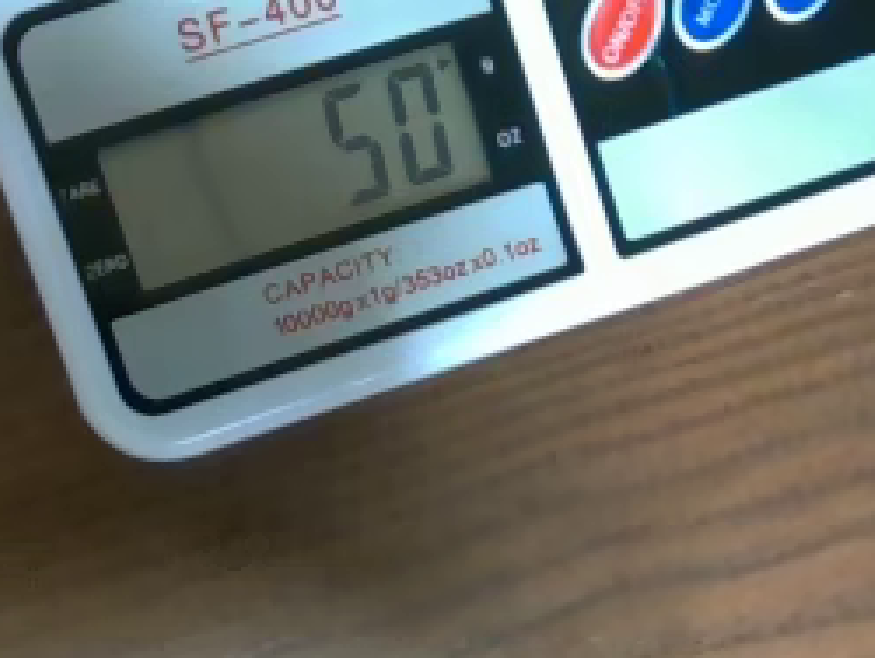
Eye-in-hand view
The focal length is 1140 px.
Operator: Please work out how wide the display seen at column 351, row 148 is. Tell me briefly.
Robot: Looks like 1.9 cm.
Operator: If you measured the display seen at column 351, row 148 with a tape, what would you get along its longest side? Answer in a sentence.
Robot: I'd say 5.0 cm.
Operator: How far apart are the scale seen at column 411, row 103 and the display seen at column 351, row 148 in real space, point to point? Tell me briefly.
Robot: Straight line: 1.0 cm.
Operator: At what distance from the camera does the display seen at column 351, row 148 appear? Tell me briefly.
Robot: Estimated at 15.4 cm.
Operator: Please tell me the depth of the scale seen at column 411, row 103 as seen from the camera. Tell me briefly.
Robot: 15.5 cm.
